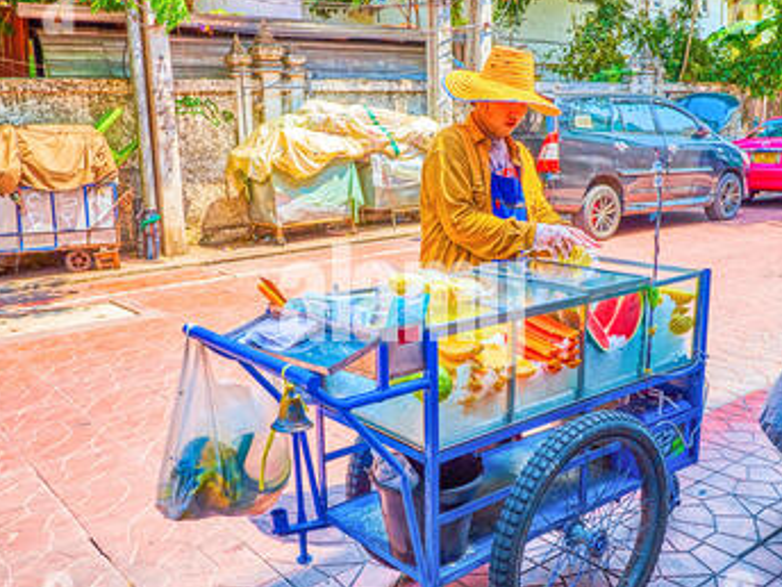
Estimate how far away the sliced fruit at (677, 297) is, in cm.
341.6
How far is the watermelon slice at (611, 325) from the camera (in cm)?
309.4
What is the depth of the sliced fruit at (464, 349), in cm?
268.4
